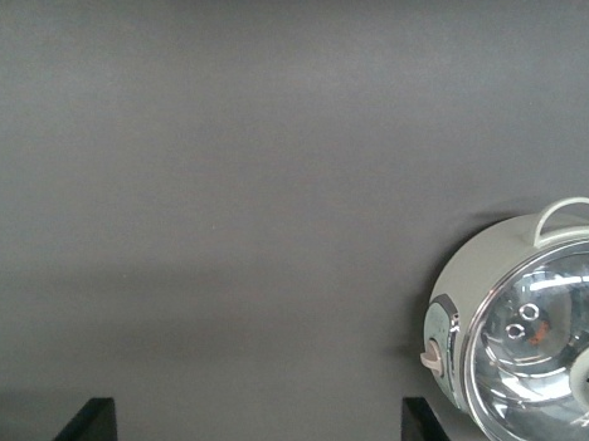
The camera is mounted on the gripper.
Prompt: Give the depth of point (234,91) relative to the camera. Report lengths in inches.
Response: 21.5

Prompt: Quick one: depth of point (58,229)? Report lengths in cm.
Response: 57.0

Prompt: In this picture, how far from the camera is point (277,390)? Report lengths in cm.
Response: 61.0

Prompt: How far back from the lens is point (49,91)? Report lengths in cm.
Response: 54.3

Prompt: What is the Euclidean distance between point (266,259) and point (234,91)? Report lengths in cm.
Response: 19.6

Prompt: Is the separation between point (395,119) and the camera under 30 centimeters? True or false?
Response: false

